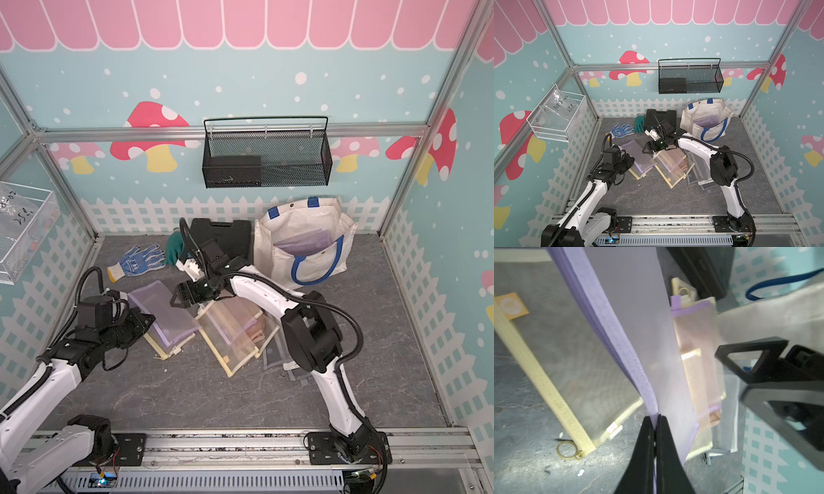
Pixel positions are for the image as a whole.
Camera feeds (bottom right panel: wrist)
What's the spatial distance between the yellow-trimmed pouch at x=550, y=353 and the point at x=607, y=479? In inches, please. 7.5 inches
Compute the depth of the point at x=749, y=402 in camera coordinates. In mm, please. 110 millimeters
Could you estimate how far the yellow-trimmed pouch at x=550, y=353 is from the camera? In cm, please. 15.8 centimeters
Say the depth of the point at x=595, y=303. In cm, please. 5.9 centimeters
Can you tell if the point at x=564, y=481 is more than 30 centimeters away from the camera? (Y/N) N
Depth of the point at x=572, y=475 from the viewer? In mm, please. 180 millimeters
